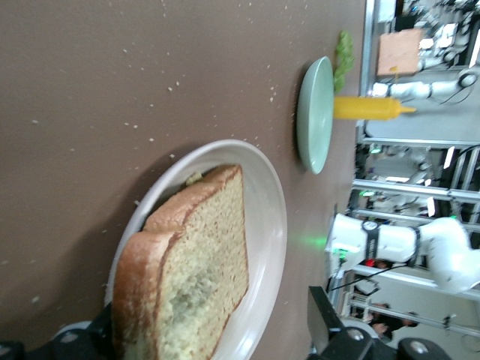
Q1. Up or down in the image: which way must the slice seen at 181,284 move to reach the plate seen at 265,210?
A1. up

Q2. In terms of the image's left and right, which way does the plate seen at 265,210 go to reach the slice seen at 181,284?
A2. left

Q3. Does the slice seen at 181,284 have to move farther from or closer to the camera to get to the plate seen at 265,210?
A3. farther

